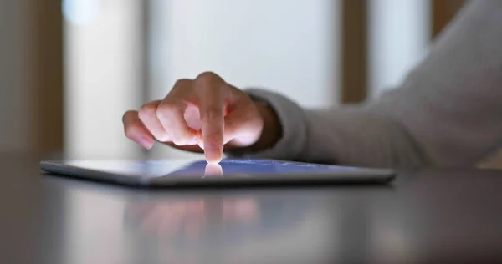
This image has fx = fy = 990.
<question>How far does the tablet computer at (213,171) lie from the point of view of this shot?</question>
<answer>About 708 millimetres.</answer>
<question>Give the depth of the surface at (315,179) relative to the camera.</question>
<answer>About 678 millimetres.</answer>
<question>What is the Euclidean distance between the tablet computer at (213,171) and the surface at (350,176)?</question>
<answer>About 97 millimetres.</answer>
<question>Give me the range from the camera to the surface at (104,180).</question>
<answer>About 704 millimetres.</answer>
<question>Please give distance of the surface at (104,180) from the surface at (315,179).</question>
<answer>About 150 millimetres.</answer>
<question>Find the distance between the surface at (181,186) and the camera.</question>
<answer>About 650 millimetres.</answer>
